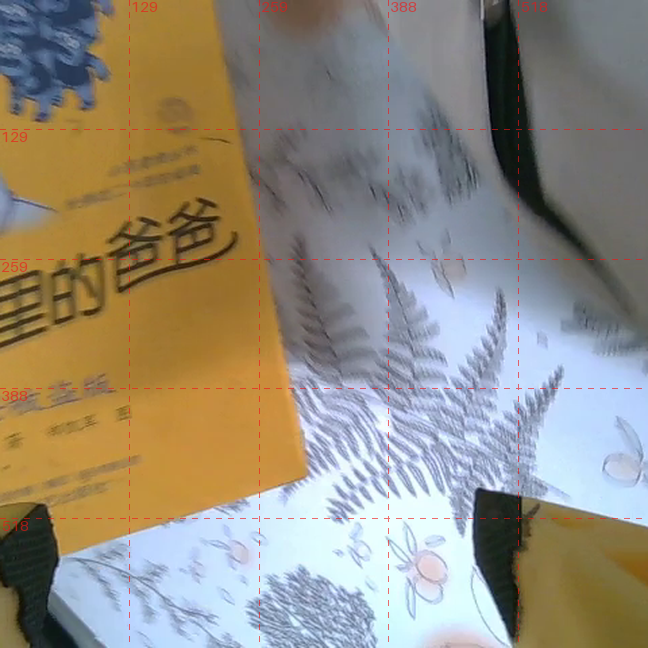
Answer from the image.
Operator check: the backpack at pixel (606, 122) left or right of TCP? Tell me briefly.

Right, as far as I can tell.

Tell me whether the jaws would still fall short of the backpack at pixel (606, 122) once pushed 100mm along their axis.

no

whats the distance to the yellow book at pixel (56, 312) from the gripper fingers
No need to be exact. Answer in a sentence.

It measures 72mm.

